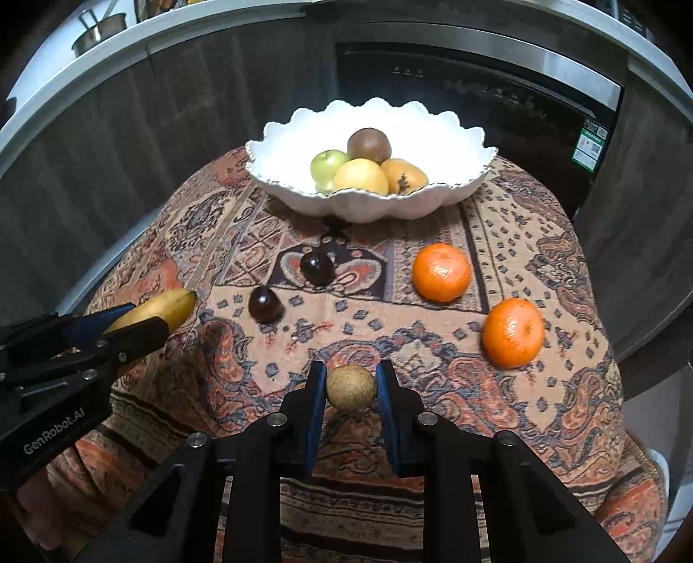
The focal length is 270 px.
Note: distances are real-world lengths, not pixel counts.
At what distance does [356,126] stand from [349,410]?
0.391 m

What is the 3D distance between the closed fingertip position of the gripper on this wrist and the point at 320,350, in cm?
6.3

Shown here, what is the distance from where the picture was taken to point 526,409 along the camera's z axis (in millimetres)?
147

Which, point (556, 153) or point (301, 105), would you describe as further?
point (301, 105)

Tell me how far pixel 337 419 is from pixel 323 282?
0.109m

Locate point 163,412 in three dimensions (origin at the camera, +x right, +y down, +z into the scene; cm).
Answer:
(-14.6, 9.0, 15.9)

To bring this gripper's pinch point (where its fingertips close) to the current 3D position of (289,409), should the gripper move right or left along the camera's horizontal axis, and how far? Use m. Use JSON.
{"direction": "left", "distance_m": 0.021}

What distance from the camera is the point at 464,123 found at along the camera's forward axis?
394mm

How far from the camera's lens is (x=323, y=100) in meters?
0.556

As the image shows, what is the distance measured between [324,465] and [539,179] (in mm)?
529

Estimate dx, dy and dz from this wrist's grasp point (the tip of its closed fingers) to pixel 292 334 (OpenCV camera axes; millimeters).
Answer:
(-44, -9, 69)

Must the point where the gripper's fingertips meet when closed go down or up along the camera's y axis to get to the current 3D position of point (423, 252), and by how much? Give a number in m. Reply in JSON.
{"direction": "up", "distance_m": 0.071}

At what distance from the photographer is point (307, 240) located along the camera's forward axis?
0.257 m

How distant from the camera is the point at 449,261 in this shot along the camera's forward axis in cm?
18.5

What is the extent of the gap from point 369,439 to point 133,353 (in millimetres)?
144

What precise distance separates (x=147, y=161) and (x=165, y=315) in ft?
1.459

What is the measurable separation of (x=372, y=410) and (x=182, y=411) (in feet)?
0.465

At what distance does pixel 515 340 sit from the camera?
146 mm

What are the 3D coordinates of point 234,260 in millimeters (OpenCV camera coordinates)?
(-114, -38, 248)

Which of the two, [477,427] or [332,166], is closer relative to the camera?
[477,427]

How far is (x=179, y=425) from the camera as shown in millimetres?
154

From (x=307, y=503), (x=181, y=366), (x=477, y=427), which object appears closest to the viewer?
(x=307, y=503)

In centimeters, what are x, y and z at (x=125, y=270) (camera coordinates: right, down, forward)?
(-29.3, -3.6, 25.7)

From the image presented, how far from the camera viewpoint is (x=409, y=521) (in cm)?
11.5

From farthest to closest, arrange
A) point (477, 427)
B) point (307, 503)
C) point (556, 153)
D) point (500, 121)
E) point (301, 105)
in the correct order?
point (301, 105) → point (500, 121) → point (556, 153) → point (477, 427) → point (307, 503)

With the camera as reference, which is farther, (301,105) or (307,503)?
(301,105)

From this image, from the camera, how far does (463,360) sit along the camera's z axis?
0.577 feet
